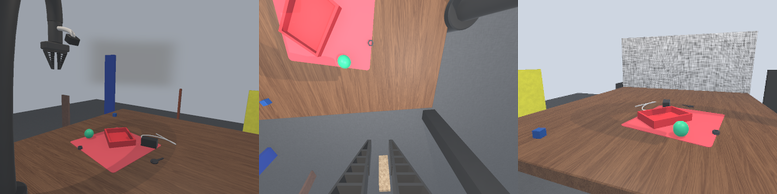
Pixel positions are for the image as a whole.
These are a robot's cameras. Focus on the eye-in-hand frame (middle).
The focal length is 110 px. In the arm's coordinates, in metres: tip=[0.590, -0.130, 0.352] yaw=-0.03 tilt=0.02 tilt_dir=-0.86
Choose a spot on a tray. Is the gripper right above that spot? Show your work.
Tray: at (309, 22)
Where the gripper would land: (378, 78)
Offset right in the image ≈ -0.192 m
Offset up in the image ≈ 0.155 m
Image right, in the arm's axes = (cos(yaw), sin(yaw)) = (cos(-0.03), sin(-0.03)) = (1.000, -0.030)
Image up, in the arm's axes = (-sin(yaw), cos(yaw)) = (0.030, 1.000)
Move = offset right × image right + offset up × image up = -0.192 × (1.000, -0.030) + 0.155 × (0.030, 1.000) = (-0.187, 0.161) m
New position = tip + move = (0.590, -0.130) + (-0.187, 0.161) = (0.403, 0.031) m
Distance to move = √((-0.187)² + 0.161²) = 0.247 m
Lined up (within 0.02 m)? 0.247 ≥ 0.02, so no
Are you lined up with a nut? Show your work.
Nut: at (368, 42)
Where the gripper would land: (378, 78)
Offset right in the image ≈ -0.029 m
Offset up in the image ≈ 0.109 m
Image right, in the arm's axes = (cos(yaw), sin(yaw)) = (cos(-0.03), sin(-0.03)) = (1.000, -0.030)
Image up, in the arm's axes = (-sin(yaw), cos(yaw)) = (0.030, 1.000)
Move = offset right × image right + offset up × image up = -0.029 × (1.000, -0.030) + 0.109 × (0.030, 1.000) = (-0.026, 0.110) m
New position = tip + move = (0.590, -0.130) + (-0.026, 0.110) = (0.564, -0.020) m
Distance to move = √((-0.026)² + 0.110²) = 0.113 m
Lined up (within 0.02 m)? 0.113 ≥ 0.02, so no
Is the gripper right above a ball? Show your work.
Ball: at (344, 61)
Where the gripper would land: (378, 78)
Offset right in the image ≈ -0.102 m
Offset up in the image ≈ 0.059 m
Image right, in the arm's axes = (cos(yaw), sin(yaw)) = (cos(-0.03), sin(-0.03)) = (1.000, -0.030)
Image up, in the arm's axes = (-sin(yaw), cos(yaw)) = (0.030, 1.000)
Move = offset right × image right + offset up × image up = -0.102 × (1.000, -0.030) + 0.059 × (0.030, 1.000) = (-0.100, 0.062) m
New position = tip + move = (0.590, -0.130) + (-0.100, 0.062) = (0.490, -0.068) m
Distance to move = √((-0.100)² + 0.062²) = 0.118 m
Lined up (within 0.02 m)? 0.118 ≥ 0.02, so no
